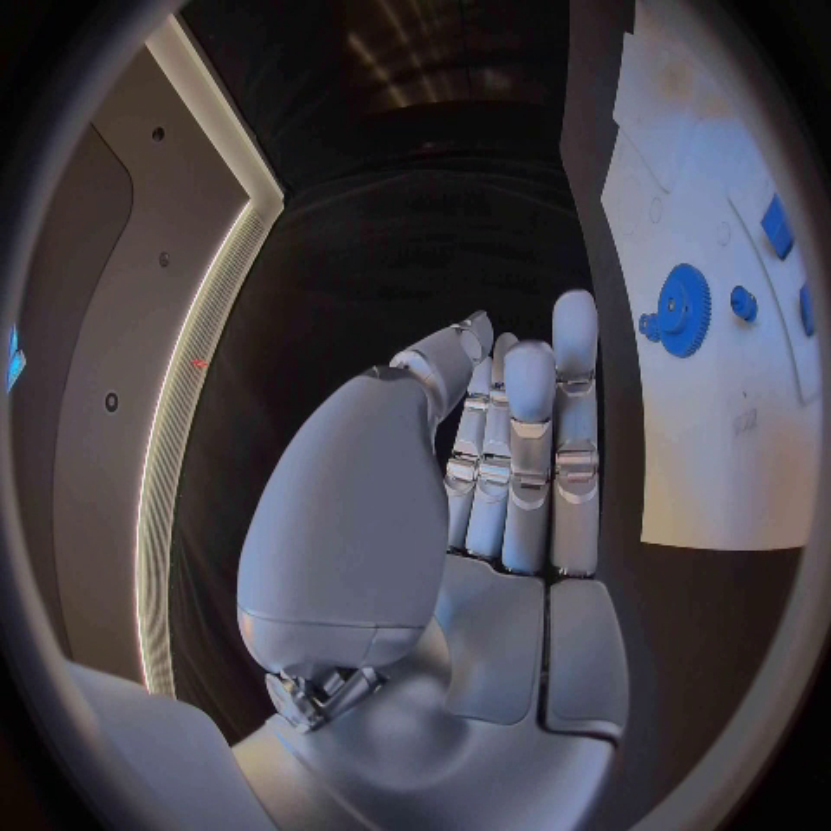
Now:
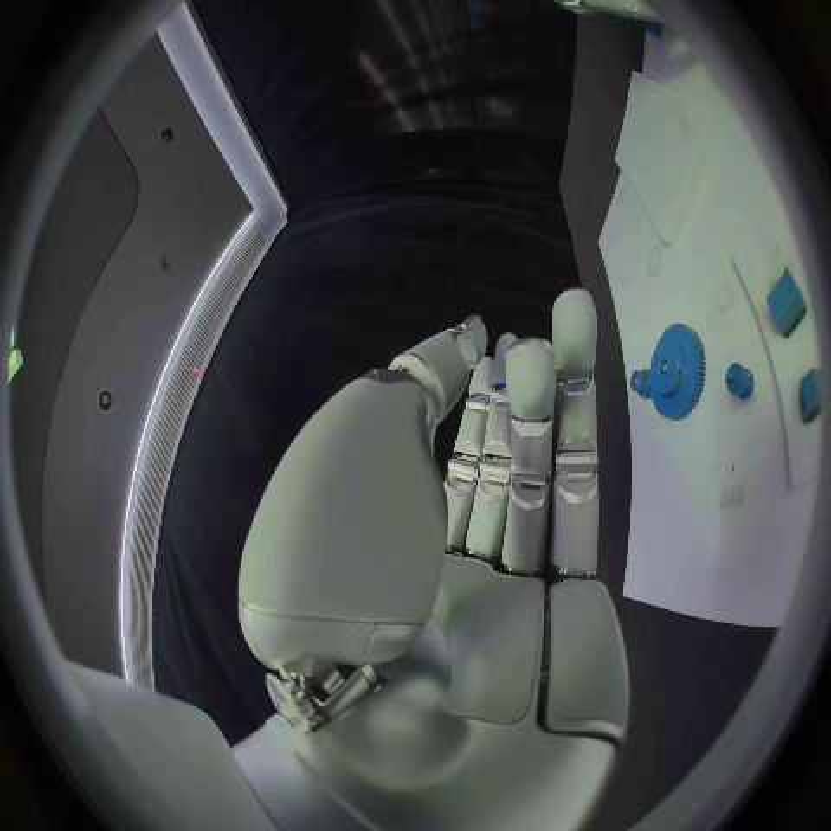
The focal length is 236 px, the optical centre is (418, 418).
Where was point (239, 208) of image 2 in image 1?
[235, 198]
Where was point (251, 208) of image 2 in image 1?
[248, 197]
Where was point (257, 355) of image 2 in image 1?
[261, 342]
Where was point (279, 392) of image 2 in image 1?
[286, 374]
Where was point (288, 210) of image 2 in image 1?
[284, 196]
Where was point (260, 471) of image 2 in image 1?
[270, 455]
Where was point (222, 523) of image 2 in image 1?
[235, 511]
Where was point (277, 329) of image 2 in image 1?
[281, 314]
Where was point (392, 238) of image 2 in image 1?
[391, 213]
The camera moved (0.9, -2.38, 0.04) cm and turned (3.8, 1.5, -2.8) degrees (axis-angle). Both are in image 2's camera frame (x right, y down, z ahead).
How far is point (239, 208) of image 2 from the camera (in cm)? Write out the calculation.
Match in image 1: (235, 198)
Lens distortion: too large to triangulate
Depth by eye: about 96.0 cm
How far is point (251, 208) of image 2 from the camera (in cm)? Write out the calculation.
Match in image 1: (248, 197)
Lens distortion: too large to triangulate
Depth by eye: about 102.2 cm
